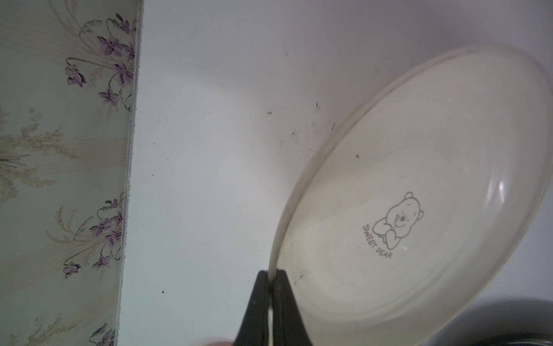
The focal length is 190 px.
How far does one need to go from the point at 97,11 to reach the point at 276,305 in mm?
327

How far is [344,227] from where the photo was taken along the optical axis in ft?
0.386

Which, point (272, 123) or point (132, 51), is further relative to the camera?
point (132, 51)

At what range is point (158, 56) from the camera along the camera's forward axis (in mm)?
206

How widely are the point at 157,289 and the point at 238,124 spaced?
0.741 ft

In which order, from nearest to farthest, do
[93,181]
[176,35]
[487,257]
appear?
1. [487,257]
2. [176,35]
3. [93,181]

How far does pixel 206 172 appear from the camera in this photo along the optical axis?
212 millimetres

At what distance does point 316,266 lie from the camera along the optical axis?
12.0 centimetres

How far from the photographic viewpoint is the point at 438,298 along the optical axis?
6.21 inches

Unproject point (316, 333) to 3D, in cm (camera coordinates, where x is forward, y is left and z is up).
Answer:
(13.3, -3.0, -10.4)

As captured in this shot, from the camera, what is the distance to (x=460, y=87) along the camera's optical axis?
9.5cm

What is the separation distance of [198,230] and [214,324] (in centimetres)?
11.3

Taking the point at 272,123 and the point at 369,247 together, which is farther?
the point at 272,123

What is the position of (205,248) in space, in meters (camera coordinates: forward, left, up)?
(0.226, 0.078, -0.085)

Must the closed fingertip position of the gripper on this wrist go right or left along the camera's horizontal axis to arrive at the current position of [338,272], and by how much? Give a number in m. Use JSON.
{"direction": "right", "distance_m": 0.044}

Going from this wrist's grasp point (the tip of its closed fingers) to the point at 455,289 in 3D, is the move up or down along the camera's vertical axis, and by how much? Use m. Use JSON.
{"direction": "down", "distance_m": 0.038}

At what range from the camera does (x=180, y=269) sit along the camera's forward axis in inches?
9.39

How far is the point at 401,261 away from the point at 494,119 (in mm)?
102

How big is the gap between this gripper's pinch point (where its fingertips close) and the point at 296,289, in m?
0.032

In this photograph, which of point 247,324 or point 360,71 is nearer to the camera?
point 247,324

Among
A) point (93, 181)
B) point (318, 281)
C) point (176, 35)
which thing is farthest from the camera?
point (93, 181)

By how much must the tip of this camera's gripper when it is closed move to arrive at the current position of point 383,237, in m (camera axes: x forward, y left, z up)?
(0.036, -0.075, 0.009)

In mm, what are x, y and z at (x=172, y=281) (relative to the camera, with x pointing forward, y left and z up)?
(244, 126, -130)

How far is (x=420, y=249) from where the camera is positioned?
0.149 meters

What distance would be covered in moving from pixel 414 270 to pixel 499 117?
4.45 inches

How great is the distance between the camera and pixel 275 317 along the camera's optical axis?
69 millimetres

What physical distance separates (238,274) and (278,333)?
0.576ft
